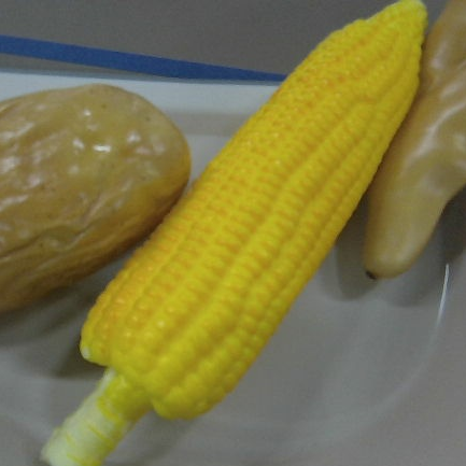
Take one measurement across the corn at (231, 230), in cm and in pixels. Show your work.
Real size ≈ 4.6 cm
Endpoints: (187, 193), (301, 289)
Apparent size = √((301 - 187)² + (289 - 193)²) = 149 px
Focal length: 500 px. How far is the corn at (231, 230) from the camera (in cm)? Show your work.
Distance from the camera = focal length · real size / apparent size = 500 · 4.6 / 149 = 15.4 cm
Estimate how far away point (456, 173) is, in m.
0.167
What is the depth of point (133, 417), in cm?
14.0
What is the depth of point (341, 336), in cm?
18.6
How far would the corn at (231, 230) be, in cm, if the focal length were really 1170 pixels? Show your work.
Distance from the camera = focal length · real size / apparent size = 1170 · 4.6 / 149 = 36.1 cm
